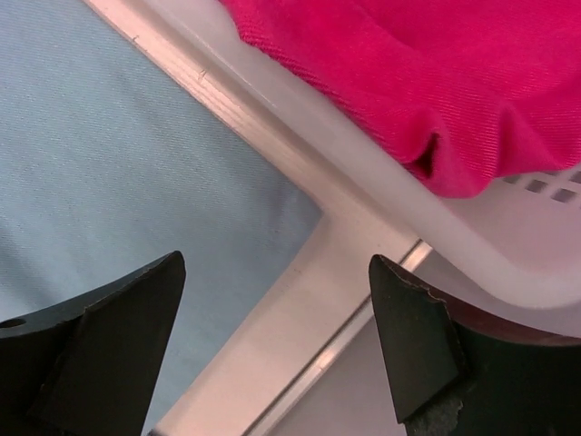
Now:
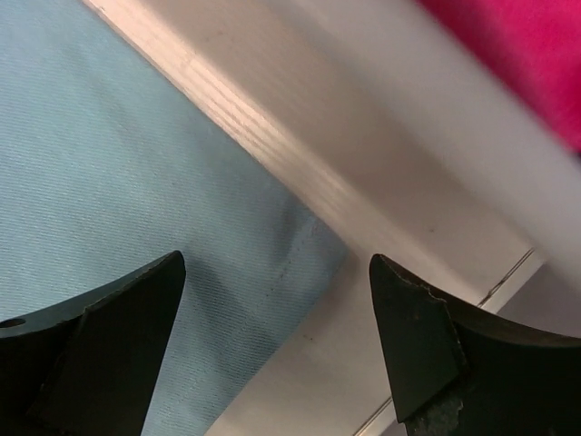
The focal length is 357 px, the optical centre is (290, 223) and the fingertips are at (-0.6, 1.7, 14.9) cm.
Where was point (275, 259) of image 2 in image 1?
[269, 220]
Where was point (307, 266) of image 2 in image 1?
[294, 225]
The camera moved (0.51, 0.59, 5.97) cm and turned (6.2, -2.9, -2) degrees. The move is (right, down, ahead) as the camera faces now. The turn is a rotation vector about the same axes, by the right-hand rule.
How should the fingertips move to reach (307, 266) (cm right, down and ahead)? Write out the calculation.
Match in image 1: (294, 225)
Lens distortion: small
With the camera's turn undone = (294, 225) rotated by (-6.2, 2.9, 2) degrees = (311, 264)
Shift in x = 311 - 307 = 4 px, too small to triangulate
Depth by eye ≈ 15.8 cm
Right of the camera = (x - centre x) * depth / focal length = (307 - 290) * 15.8 / 357 = 0.8 cm
Down from the camera = (y - centre y) * depth / focal length = (266 - 223) * 15.8 / 357 = 1.9 cm
From the fingertips = (right, down, depth) - fingertips = (0.8, 1.9, 15.8) - (-0.6, 1.7, 14.9) = (1.4, 0.2, 0.9) cm
Is that point where the fingertips would close? yes
